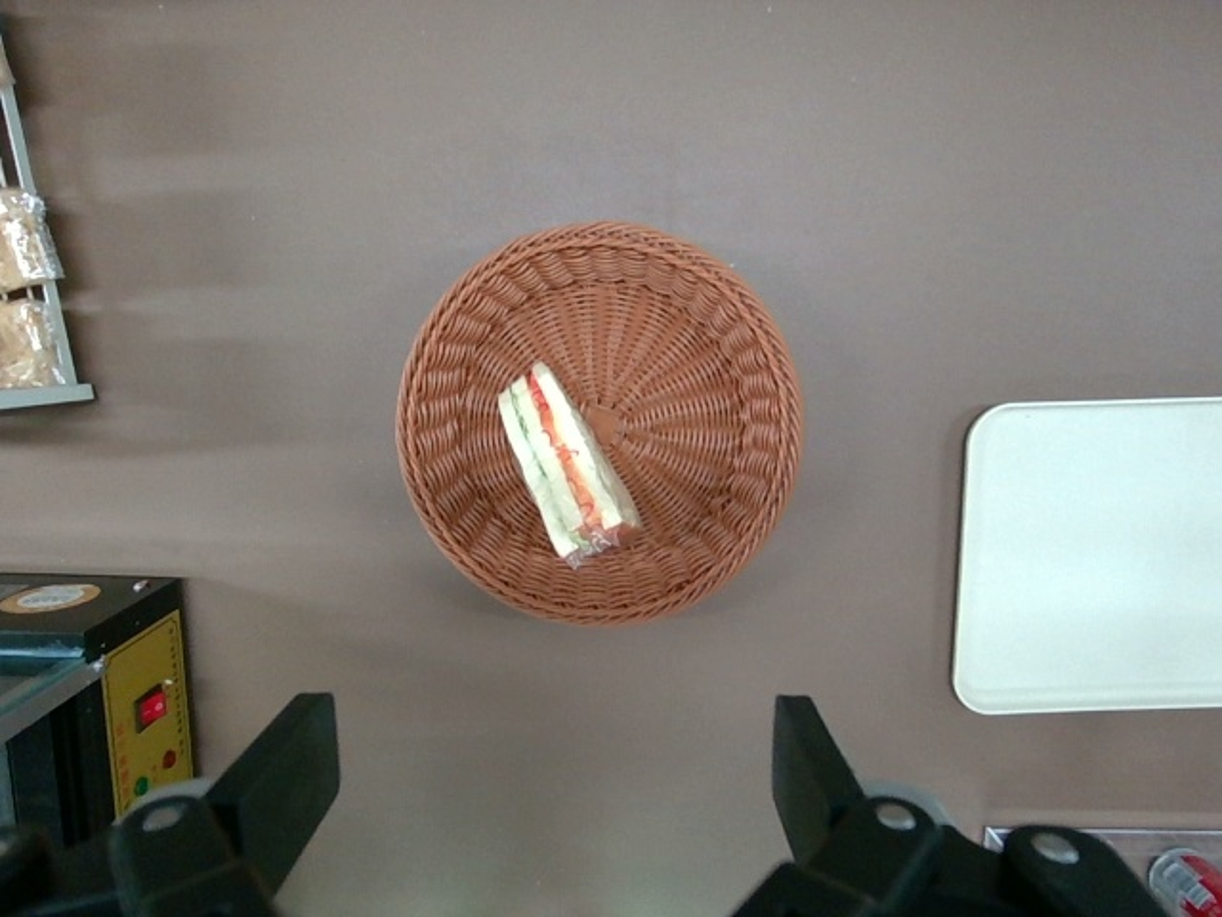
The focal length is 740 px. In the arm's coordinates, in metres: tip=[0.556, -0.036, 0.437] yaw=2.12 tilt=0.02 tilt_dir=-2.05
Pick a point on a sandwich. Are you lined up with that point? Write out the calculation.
Sandwich: at (568, 469)
Where the gripper would land: (599, 470)
Offset right in the image: about -0.021 m
Offset up in the image: about 0.001 m
Image right, in the arm's axes = (cos(yaw), sin(yaw)) = (cos(2.12), sin(2.12)) = (-0.522, 0.853)
Image up, in the arm's axes = (-sin(yaw), cos(yaw)) = (-0.853, -0.522)
Move = offset right * image right + offset up * image up = -0.021 * (-0.522, 0.853) + 0.001 * (-0.853, -0.522) = (0.010, -0.018) m
Target = tip + move = (0.556, -0.036) + (0.010, -0.018) = (0.566, -0.054) m
Length of the move = sqrt(0.010^2 + (-0.018)^2) = 0.021 m
Lined up (within 0.02 m)? 0.021 >= 0.02, so no
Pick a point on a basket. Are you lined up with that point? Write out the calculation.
Basket: at (705, 365)
Where the gripper would land: (599, 470)
Offset right in the image: about 0.081 m
Offset up in the image: about 0.067 m
Image right, in the arm's axes = (cos(yaw), sin(yaw)) = (cos(2.12), sin(2.12)) = (-0.522, 0.853)
Image up, in the arm's axes = (-sin(yaw), cos(yaw)) = (-0.853, -0.522)
Move = offset right * image right + offset up * image up = 0.081 * (-0.522, 0.853) + 0.067 * (-0.853, -0.522) = (-0.099, 0.034) m
Target = tip + move = (0.556, -0.036) + (-0.099, 0.034) = (0.457, -0.002) m
Length of the move = sqrt((-0.099)^2 + 0.034^2) = 0.105 m
Lined up (within 0.02 m)? 0.105 >= 0.02, so no
